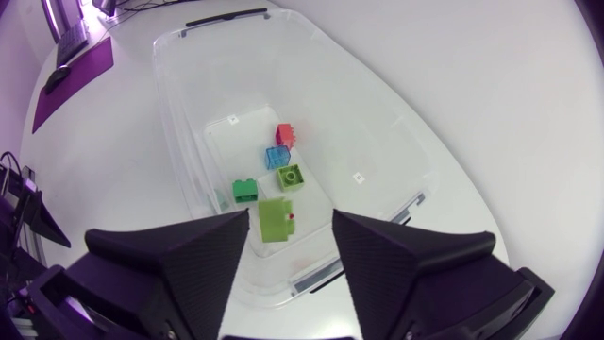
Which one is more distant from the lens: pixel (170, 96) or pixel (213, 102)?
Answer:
pixel (213, 102)
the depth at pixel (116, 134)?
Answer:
~30.1 centimeters
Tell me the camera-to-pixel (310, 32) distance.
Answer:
~22.9 centimeters
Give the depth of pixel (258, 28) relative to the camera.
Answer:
~24.4 centimeters
